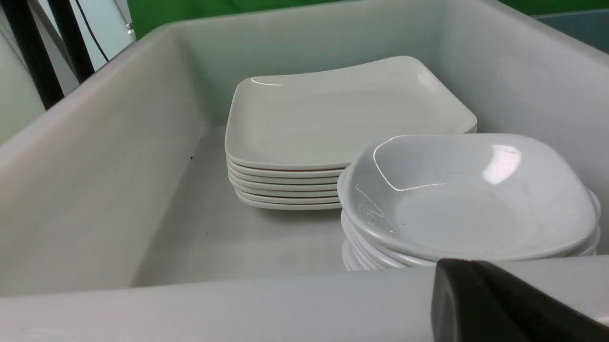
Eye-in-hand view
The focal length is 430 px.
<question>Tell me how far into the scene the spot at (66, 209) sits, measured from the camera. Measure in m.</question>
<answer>Around 0.298 meters.</answer>
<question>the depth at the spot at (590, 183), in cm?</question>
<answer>It's roughly 28.7 centimeters from the lens.</answer>
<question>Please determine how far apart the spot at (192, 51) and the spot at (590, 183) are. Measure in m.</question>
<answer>About 0.466 meters, straight-line.</answer>
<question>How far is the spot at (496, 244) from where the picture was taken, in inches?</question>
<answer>Depth: 8.6 inches.</answer>
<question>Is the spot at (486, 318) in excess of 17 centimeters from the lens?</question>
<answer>no</answer>
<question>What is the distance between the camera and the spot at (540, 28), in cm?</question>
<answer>It's about 35.9 centimeters away.</answer>
